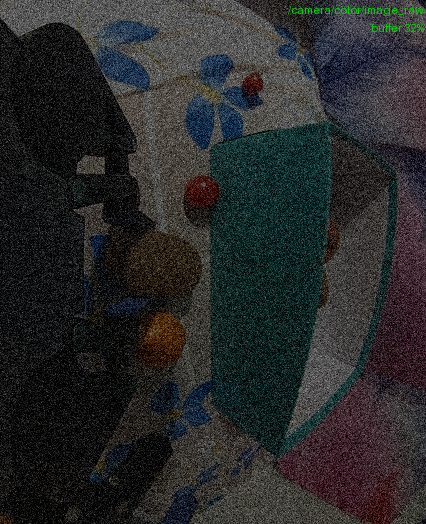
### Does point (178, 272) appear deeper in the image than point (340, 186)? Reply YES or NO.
NO.

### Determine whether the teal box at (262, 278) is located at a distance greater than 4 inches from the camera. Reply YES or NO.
YES.

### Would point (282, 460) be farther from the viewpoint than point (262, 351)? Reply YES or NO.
YES.

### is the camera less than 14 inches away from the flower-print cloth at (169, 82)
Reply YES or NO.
YES.

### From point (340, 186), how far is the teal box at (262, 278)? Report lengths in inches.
9 inches.

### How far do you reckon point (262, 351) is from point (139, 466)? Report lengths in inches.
5 inches.

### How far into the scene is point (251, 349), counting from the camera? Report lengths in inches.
7 inches.

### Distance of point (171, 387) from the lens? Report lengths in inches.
9 inches.

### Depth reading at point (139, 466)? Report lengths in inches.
3 inches.

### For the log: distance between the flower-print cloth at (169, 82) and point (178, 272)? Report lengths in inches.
6 inches.

